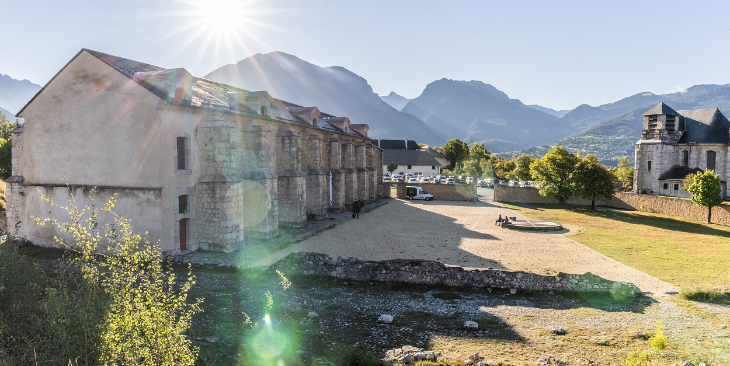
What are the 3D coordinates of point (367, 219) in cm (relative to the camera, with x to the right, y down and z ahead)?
(18, 343, 3777)

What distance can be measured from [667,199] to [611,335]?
40.2 metres

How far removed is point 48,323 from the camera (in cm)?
796

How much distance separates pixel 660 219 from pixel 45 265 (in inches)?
2002

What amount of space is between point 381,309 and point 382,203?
117 feet

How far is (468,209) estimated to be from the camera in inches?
1874

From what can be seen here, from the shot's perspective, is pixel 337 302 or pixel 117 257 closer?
pixel 117 257

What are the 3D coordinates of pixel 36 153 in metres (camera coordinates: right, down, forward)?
(-20.95, -1.89, 24.57)

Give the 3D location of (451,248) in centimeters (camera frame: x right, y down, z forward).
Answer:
(552, 423, 2618)

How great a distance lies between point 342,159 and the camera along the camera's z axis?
44.7 metres

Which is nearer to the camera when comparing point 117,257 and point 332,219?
point 117,257

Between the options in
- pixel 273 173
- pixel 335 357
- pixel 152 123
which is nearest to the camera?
pixel 335 357

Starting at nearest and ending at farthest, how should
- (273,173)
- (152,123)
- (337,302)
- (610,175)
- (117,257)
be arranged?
(117,257)
(337,302)
(152,123)
(273,173)
(610,175)

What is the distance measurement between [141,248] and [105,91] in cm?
933

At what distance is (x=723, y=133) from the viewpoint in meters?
53.6

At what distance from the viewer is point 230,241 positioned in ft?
76.4

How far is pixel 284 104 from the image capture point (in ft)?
148

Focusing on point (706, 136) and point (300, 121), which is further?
point (706, 136)

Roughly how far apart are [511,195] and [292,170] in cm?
3537

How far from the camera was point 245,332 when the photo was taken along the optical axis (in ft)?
41.3

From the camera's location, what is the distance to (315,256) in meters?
19.9

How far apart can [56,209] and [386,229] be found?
899 inches

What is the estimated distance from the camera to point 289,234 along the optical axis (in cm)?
2959
